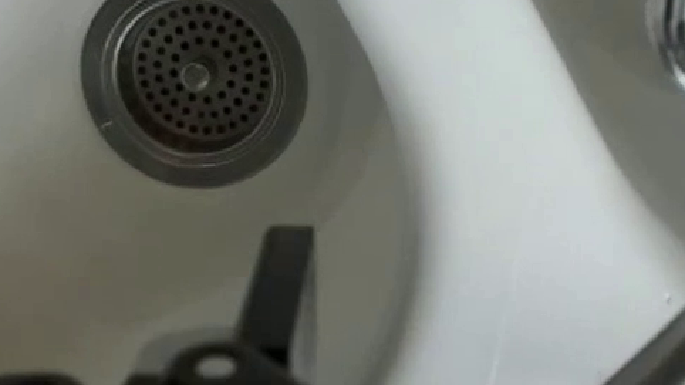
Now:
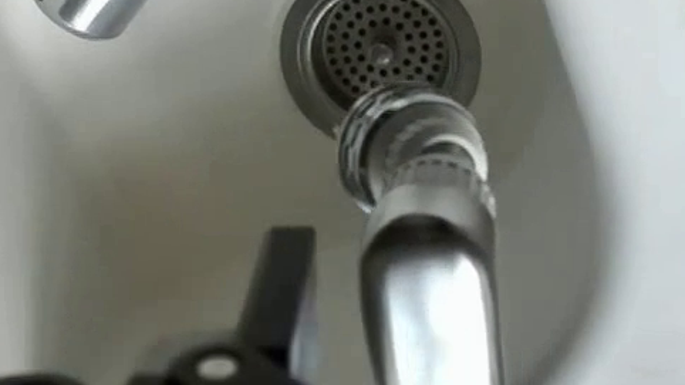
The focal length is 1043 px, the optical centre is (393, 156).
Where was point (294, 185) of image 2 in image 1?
[126, 241]
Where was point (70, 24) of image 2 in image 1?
out of view
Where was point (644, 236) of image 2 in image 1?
[456, 164]
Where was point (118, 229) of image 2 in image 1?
out of view
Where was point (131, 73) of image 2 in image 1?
out of view
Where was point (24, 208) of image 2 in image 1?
out of view
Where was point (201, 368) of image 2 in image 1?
on the gripper
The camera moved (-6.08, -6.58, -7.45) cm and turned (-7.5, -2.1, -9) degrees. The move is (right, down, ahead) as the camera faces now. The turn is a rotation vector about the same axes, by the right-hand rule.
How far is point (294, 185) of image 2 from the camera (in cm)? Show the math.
In image 1: (126, 241)
Lens distortion: small
Without the rotation = (126, 241) rotated by (7.5, 2.1, 9) degrees = (167, 65)
Parallax in x = 167 - 294 = -127 px
Pixels from centre = 167 - 393 = -226 px
Depth = (focal length × move right - pixels from centre × move ahead) / parallax = (1043 × (-6.08) - (-226) × (-7.45)) / (-127) = (-6341.44 - 1683.7) / (-127) = -8025.14 / (-127) = 63.2 cm
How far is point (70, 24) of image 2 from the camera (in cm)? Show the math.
In image 1: out of view, so can't triangulate
Depth ≈ 54.7 cm
